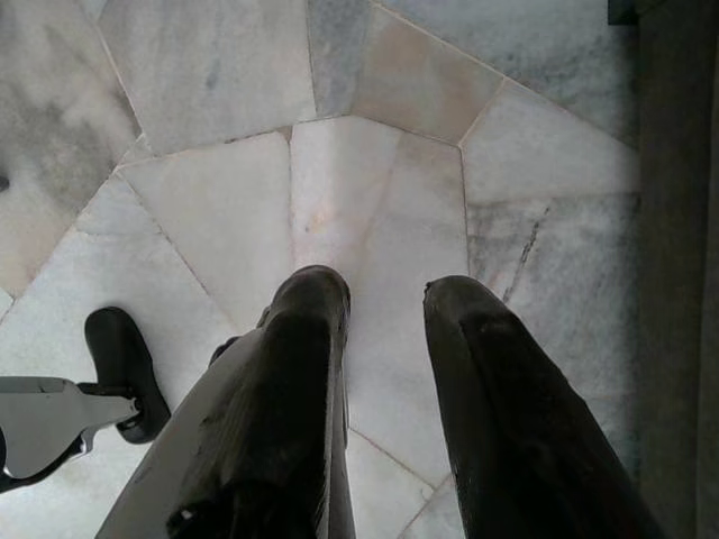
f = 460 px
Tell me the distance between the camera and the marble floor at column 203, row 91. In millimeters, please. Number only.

629

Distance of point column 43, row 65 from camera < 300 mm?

No.

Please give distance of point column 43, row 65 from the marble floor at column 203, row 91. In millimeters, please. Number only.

220

